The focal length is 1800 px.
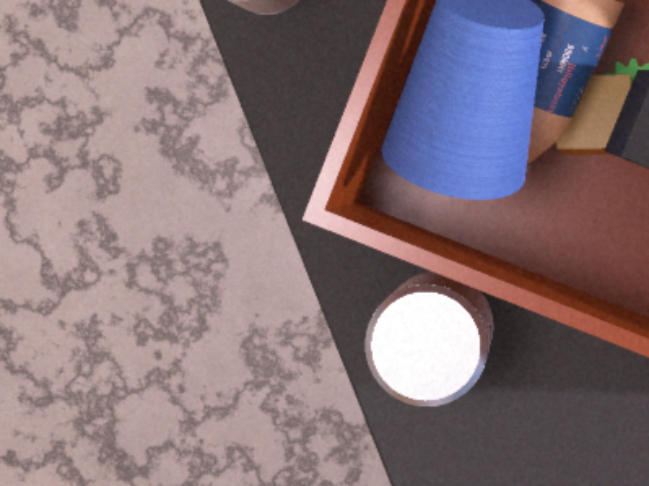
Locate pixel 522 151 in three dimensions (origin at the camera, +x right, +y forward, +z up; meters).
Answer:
(0.103, 0.937, 0.047)

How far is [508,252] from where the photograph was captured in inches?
42.11

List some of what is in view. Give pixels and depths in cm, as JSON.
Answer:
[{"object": "can", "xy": [430, 340], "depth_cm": 95.8}, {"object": "cup", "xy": [469, 96], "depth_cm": 90.7}]

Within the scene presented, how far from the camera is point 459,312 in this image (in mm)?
956

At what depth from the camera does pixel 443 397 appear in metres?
0.959

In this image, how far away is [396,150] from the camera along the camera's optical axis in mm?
939

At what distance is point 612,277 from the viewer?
1.063m

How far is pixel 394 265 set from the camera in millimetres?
1081

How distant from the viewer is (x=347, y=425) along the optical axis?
2.005m

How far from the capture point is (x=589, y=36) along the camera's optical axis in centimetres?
96.2
